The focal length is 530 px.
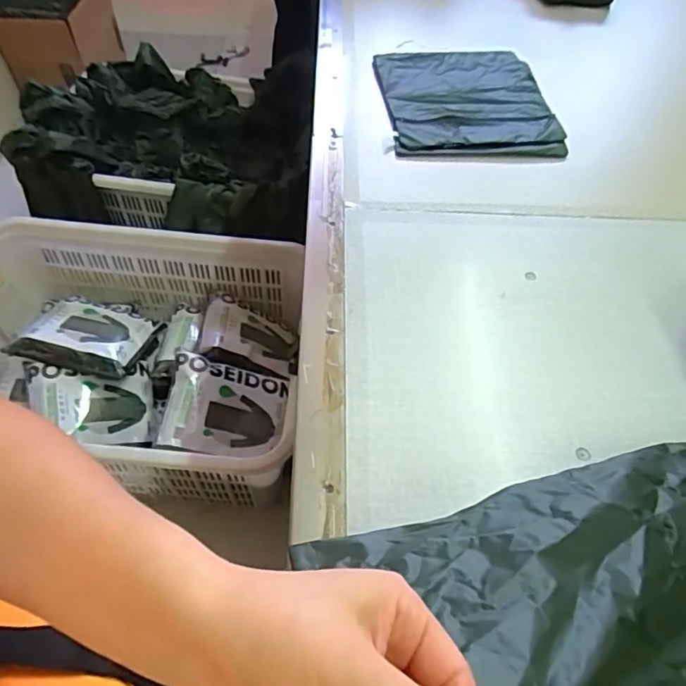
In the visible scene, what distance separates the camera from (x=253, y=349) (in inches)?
49.60

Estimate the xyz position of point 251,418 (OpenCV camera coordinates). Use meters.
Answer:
(-0.197, 0.163, 1.142)

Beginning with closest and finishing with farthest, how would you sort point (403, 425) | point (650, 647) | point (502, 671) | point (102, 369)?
point (502, 671), point (650, 647), point (403, 425), point (102, 369)

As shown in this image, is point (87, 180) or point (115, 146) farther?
point (115, 146)

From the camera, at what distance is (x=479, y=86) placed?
939 millimetres

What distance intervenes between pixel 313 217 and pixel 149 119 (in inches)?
43.89

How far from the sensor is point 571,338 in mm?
627

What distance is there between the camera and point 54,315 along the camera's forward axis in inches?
49.42

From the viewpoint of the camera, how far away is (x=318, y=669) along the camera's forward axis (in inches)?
7.20

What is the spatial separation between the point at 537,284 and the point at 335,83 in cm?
53.0

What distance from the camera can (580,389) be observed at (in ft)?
1.90

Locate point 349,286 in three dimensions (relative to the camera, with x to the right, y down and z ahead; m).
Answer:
(0.008, -0.069, 0.643)

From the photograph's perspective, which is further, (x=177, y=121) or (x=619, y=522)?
(x=177, y=121)

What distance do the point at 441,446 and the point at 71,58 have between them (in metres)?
2.04

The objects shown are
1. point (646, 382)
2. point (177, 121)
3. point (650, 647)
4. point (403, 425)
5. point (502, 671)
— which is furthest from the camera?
point (177, 121)

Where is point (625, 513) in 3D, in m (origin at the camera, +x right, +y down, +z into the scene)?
(0.196, 0.118, 0.369)

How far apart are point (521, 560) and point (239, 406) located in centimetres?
87.6

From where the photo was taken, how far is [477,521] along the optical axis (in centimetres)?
37.8

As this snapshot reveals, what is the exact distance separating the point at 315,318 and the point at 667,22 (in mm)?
1152

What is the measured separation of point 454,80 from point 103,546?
966mm

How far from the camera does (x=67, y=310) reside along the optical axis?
1.26 meters

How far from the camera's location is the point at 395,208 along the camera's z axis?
0.74 meters

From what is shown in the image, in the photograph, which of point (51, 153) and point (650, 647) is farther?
point (51, 153)
